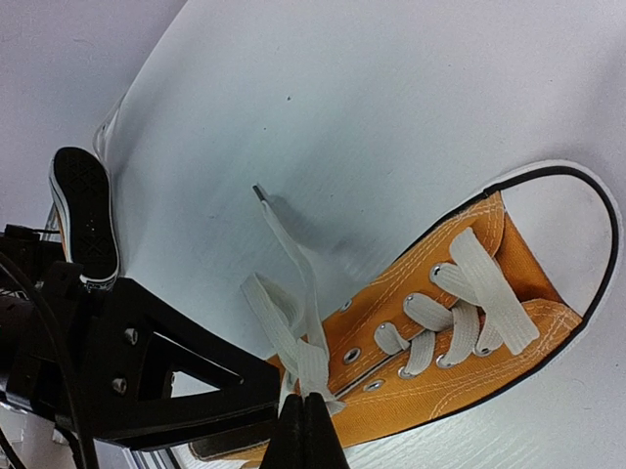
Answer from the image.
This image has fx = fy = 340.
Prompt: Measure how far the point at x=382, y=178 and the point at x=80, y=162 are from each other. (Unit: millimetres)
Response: ~434 millimetres

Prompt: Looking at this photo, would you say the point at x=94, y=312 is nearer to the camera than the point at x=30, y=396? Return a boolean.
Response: false

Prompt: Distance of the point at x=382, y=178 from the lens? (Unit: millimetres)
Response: ~199 millimetres

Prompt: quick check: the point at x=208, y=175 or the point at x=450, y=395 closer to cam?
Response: the point at x=450, y=395

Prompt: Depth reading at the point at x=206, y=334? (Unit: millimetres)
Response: ~132 millimetres

